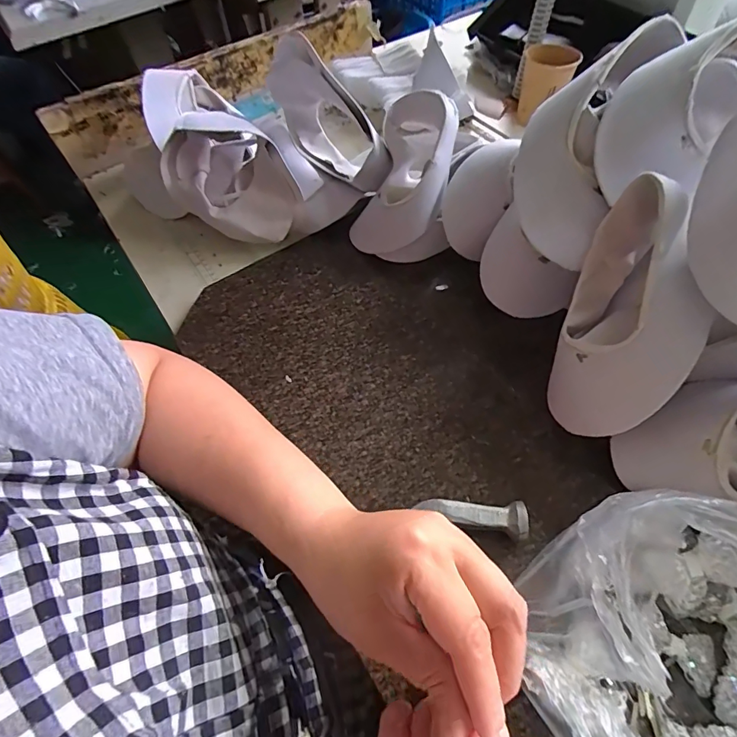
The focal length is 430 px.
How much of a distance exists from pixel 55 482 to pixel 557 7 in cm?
87.1

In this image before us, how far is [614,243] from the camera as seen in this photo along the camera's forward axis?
339mm

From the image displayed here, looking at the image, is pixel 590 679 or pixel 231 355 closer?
pixel 590 679

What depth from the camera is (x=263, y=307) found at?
1.542ft

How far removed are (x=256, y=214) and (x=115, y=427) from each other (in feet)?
1.019

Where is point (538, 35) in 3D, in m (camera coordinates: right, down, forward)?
(0.230, -0.451, 0.587)

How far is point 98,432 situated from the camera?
0.255 m

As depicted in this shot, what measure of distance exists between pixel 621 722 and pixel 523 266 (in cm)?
34.5

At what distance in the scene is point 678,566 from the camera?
0.289 meters

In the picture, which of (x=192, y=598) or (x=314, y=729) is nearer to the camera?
(x=192, y=598)

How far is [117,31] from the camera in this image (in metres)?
1.085

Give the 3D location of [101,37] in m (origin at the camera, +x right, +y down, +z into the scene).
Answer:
(-0.650, -0.808, 1.056)

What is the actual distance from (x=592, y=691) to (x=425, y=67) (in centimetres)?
67.2

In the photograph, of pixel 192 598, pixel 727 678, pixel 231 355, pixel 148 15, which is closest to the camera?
pixel 192 598

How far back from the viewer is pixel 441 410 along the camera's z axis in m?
0.397

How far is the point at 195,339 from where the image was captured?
0.450 metres

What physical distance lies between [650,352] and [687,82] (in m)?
0.192

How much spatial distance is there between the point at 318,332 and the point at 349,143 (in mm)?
348

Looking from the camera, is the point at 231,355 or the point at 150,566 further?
the point at 231,355

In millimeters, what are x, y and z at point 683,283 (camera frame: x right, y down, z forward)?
(215, -58, 296)

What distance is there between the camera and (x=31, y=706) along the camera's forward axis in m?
0.155

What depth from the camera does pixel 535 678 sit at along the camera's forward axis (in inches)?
10.32

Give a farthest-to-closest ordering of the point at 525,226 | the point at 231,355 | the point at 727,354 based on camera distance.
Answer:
the point at 231,355
the point at 525,226
the point at 727,354
